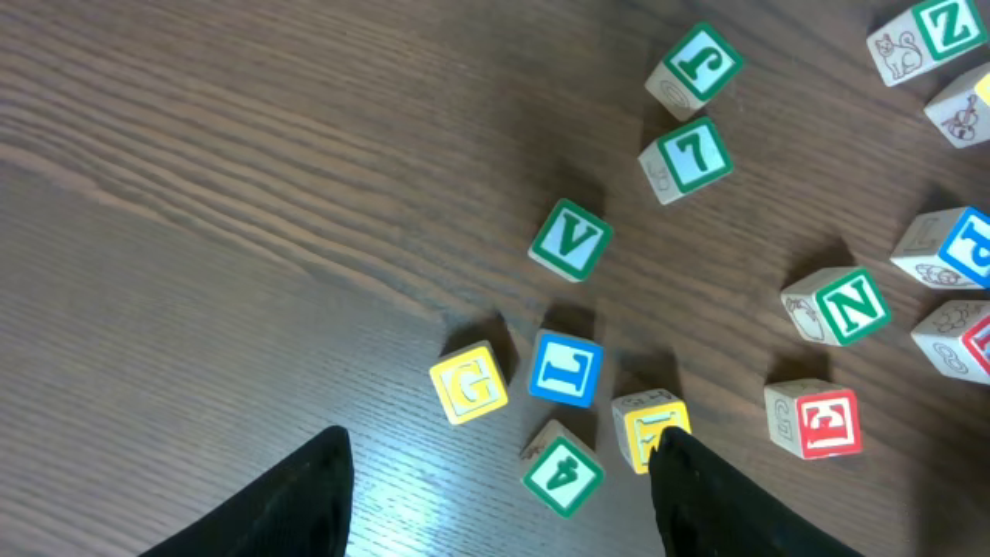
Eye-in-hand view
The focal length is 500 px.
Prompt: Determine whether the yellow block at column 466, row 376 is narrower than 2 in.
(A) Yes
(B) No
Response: (A) Yes

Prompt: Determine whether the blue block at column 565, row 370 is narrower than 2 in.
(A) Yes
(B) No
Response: (A) Yes

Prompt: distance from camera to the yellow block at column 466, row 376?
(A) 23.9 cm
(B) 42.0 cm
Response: (A) 23.9 cm

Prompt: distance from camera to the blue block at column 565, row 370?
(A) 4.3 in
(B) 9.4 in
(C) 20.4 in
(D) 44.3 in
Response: (B) 9.4 in

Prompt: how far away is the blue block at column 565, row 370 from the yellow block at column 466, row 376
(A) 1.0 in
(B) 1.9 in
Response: (B) 1.9 in

